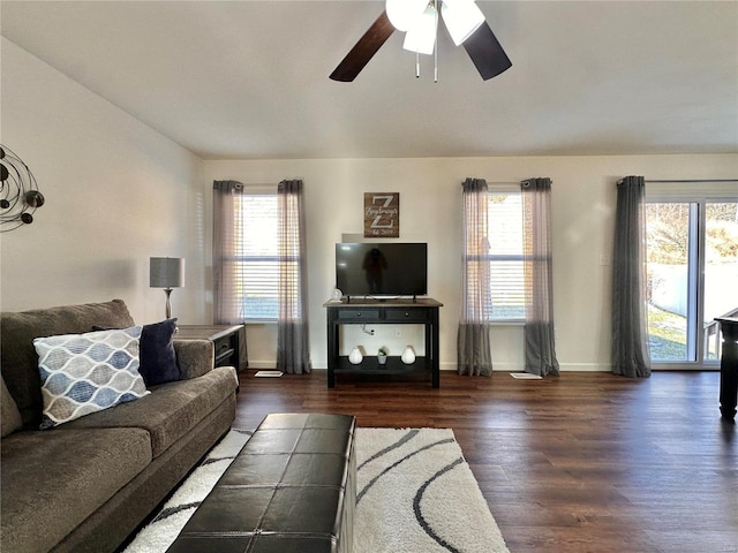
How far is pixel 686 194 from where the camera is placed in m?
4.19

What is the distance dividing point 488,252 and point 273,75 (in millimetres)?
2882

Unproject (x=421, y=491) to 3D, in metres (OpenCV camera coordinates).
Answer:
(0.28, 1.14, 1.90)

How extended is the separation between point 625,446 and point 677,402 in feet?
4.37

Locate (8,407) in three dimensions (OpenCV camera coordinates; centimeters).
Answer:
(-161, 58, 159)

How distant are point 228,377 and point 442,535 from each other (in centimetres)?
168

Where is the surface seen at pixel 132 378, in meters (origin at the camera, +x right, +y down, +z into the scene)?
(-1.31, 0.56, 1.97)

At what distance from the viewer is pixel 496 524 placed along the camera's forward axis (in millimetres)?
1675

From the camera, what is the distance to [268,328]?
14.4 feet

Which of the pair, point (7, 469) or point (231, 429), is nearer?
point (7, 469)

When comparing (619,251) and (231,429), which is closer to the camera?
(231,429)

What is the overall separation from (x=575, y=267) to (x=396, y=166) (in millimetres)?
2466

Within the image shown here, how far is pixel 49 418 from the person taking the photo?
1.66m

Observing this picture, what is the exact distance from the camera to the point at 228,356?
352cm

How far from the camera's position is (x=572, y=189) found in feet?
13.9

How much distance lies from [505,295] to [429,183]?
1621mm

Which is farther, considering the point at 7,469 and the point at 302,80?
the point at 302,80

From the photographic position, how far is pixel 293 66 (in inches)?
90.1

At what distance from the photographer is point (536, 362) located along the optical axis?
4.11m

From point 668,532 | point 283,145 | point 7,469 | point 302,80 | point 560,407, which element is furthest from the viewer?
point 283,145

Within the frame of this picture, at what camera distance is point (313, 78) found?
2443mm

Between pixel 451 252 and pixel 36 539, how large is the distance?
393 cm

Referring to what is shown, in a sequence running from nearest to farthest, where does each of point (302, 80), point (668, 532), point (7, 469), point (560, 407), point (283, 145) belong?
point (7, 469) < point (668, 532) < point (302, 80) < point (560, 407) < point (283, 145)
